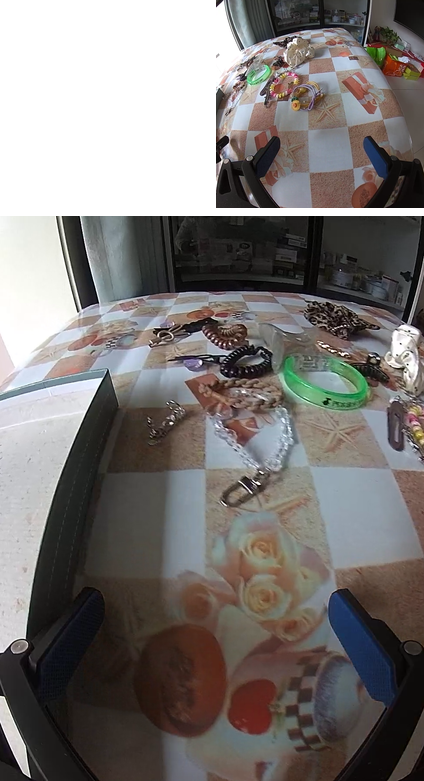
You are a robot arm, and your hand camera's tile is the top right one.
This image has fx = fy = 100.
If you stretched a string from the surface at (293, 94) straight to the surface at (346, 86), how long would it be in m? 0.104
Tell me the distance from the viewpoint to the surface at (293, 88). Use m. 0.187
Is the surface at (317, 72) at a shallower depth than the surface at (357, 102)? no
Who is nearer to the camera, the surface at (346, 86) or the surface at (303, 38)? surface at (346, 86)
